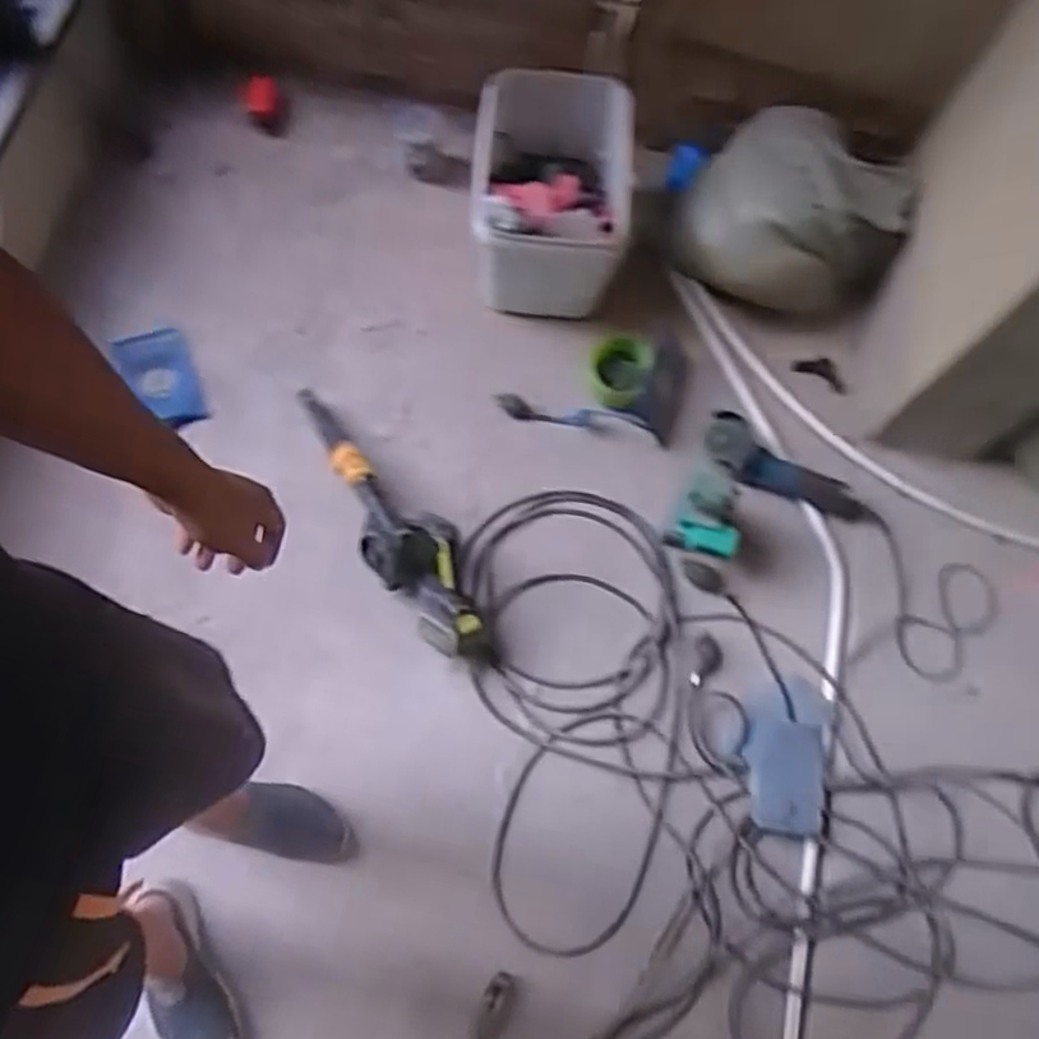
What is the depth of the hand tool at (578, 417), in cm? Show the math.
Edges: (495, 403), (653, 429)
Actual size parallel to the image plane ≈ 31.5 cm
Apparent size = √((653 - 495)² + (429 - 403)²) = 160 px
Focal length ≈ 890 px
Distance from the camera = focal length × actual size / apparent size = 890 × 31.5 / 160 = 175.2 cm
